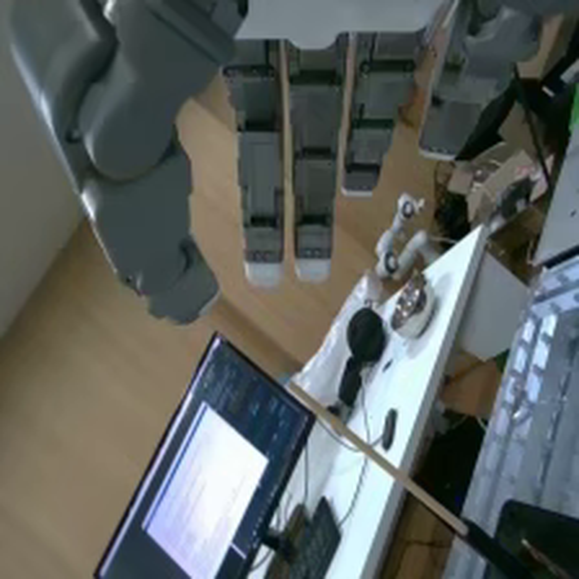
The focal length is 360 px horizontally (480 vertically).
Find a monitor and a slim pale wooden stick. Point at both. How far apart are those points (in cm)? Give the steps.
Monitor: at (208, 497), depth ≈ 89.6 cm
Slim pale wooden stick: at (420, 494), depth ≈ 22.6 cm
Offset across the image ≈ 42.4 cm
Depth offset = 89.6 - 22.6 = 67.0 cm
Total distance = √(offset across the image² + depth offset²) = √(42.4² + 67.0²) = 79.3 cm
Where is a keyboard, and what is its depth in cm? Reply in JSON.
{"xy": [319, 546], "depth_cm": 70.4}
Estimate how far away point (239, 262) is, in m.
2.628
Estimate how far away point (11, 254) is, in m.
2.244
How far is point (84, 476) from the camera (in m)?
2.367
